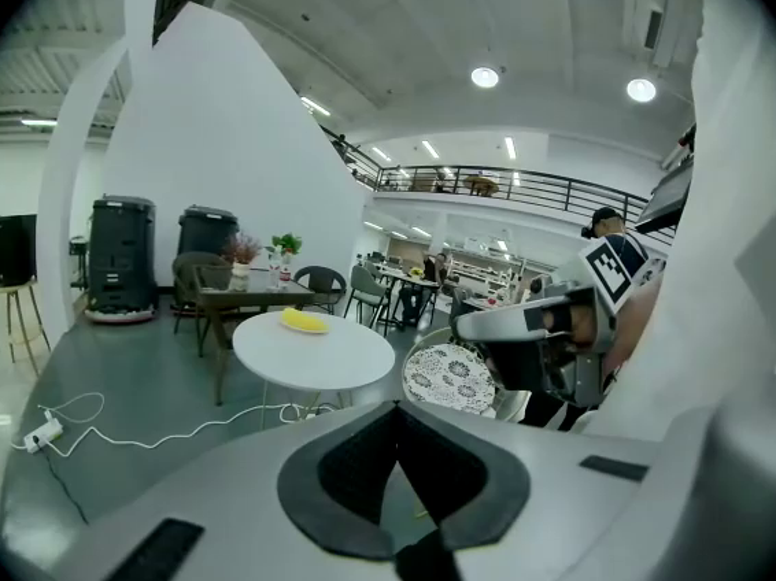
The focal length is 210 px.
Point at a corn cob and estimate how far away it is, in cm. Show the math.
Location: (305, 321)
Edges: (283, 314), (326, 329)
Span in pixels = √((326 - 283)² + (329 - 314)²) = 46 px
True span ≈ 15.8 cm
Depth = focal length × true span / span in pixels = 210 × 15.8 / 46 = 72.1 cm
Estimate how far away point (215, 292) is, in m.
0.792
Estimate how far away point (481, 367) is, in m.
0.910
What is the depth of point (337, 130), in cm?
454.5
